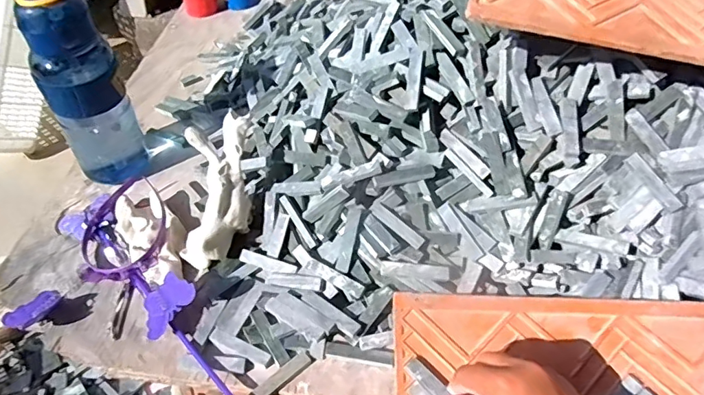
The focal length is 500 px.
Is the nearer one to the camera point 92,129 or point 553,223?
point 553,223

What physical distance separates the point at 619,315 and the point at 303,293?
0.924 feet

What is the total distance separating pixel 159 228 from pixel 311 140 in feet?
0.611

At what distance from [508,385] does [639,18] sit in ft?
1.055

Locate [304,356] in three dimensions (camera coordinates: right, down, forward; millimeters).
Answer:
(-45, 148, 460)

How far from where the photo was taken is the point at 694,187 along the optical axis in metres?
0.490

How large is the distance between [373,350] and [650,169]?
30.6cm

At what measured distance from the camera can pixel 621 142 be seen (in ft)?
1.661

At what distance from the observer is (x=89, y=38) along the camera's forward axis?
0.489 m

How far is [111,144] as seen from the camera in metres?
0.568

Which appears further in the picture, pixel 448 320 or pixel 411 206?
pixel 411 206

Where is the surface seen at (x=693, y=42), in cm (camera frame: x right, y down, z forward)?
(27.3, -12.4, 43.7)

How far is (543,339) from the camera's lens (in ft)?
1.466

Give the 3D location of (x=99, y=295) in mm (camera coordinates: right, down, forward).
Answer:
(-255, 100, 486)

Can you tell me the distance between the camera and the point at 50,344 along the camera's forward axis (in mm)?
441

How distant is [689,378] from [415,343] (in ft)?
0.730

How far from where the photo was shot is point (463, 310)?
1.504ft

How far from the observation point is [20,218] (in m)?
1.082

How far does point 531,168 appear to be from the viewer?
50.6cm

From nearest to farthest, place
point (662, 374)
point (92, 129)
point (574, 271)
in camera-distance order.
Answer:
point (662, 374) → point (574, 271) → point (92, 129)

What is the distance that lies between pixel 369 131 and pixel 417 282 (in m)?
0.159

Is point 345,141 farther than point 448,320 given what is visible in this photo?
Yes

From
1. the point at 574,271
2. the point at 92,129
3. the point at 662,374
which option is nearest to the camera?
the point at 662,374
